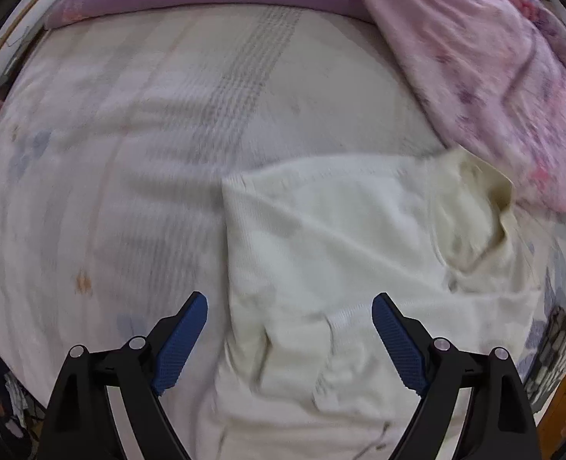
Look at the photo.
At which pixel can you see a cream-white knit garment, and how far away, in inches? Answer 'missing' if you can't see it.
<328, 261>, 8.5 inches
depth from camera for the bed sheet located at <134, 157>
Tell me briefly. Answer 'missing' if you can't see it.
Roughly 8.5 inches from the viewpoint.
